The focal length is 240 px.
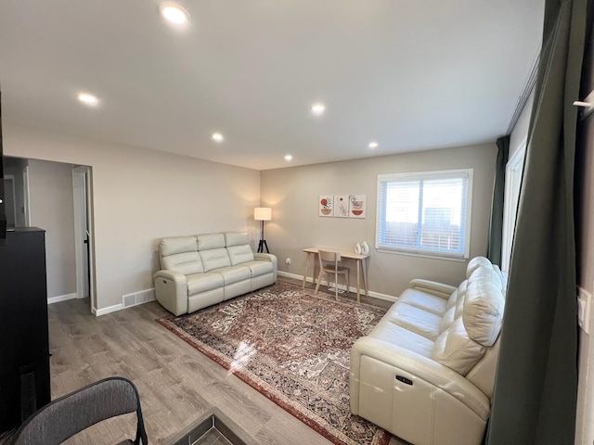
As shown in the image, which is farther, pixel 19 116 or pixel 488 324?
pixel 19 116

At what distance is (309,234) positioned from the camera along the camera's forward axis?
4.97 meters

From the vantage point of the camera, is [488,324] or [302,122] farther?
[302,122]

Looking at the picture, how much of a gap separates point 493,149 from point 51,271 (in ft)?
21.6

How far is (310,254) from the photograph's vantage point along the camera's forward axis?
478 centimetres

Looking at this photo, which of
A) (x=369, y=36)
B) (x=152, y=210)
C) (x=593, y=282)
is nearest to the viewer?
(x=593, y=282)

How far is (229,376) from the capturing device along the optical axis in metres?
2.19

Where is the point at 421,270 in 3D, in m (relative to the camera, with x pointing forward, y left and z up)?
(3.73, -1.90, -0.73)

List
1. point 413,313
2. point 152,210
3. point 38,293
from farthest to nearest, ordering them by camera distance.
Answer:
point 152,210 → point 413,313 → point 38,293

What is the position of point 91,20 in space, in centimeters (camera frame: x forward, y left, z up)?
(121, 102, 100)

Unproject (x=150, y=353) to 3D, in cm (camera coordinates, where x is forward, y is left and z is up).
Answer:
(251, 150, -135)

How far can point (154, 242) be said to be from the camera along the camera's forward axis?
3930mm

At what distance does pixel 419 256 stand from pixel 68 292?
221 inches

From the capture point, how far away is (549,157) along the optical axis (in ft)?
2.97

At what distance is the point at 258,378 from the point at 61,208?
4025 mm

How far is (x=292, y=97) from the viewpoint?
200cm

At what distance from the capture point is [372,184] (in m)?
4.15

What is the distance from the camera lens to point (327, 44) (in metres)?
1.37

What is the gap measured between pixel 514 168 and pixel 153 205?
4.84 meters

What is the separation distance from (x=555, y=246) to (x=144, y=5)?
199 centimetres

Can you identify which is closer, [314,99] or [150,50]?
[150,50]

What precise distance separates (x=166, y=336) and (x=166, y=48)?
9.29ft

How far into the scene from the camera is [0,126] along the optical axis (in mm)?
1214
